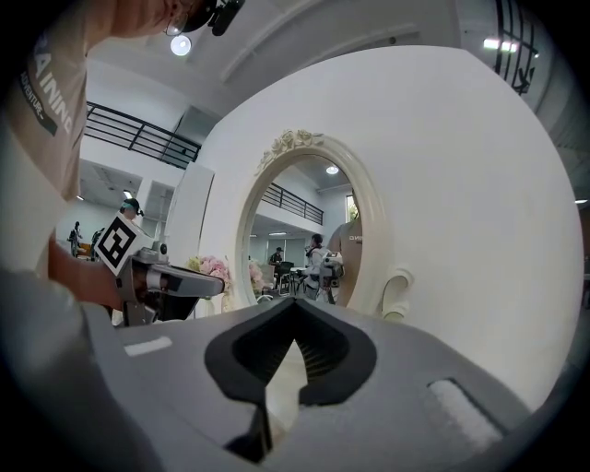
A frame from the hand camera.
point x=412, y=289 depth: 7 in
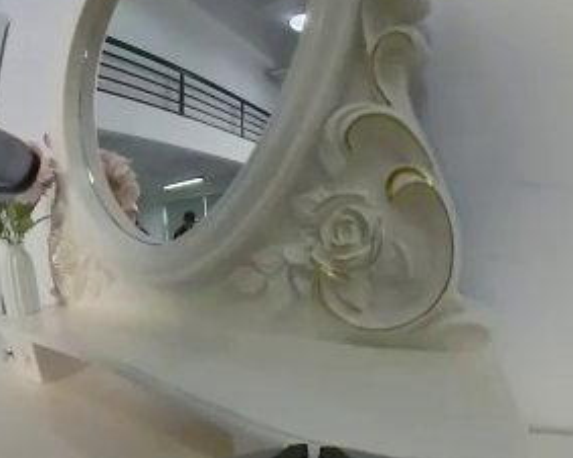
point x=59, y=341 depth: 12 in
